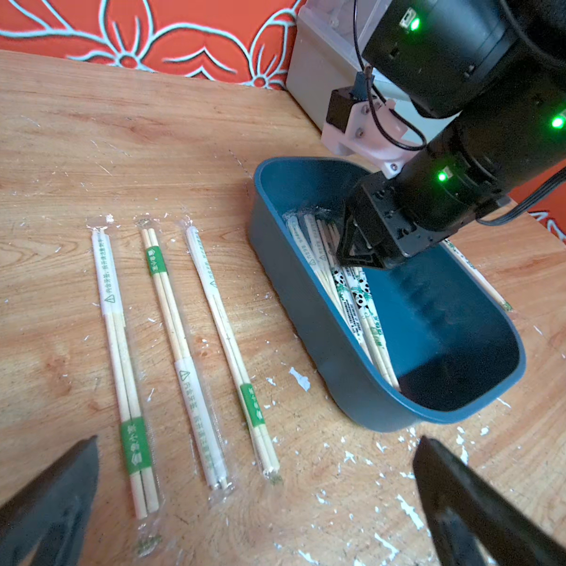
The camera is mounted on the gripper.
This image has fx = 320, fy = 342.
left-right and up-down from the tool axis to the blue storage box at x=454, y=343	Right 18.8 centimeters, then down 9.7 centimeters.
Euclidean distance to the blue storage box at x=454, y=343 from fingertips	27.3 centimeters.
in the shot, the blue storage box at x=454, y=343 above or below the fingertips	Above.
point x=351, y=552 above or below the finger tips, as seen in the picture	Below.
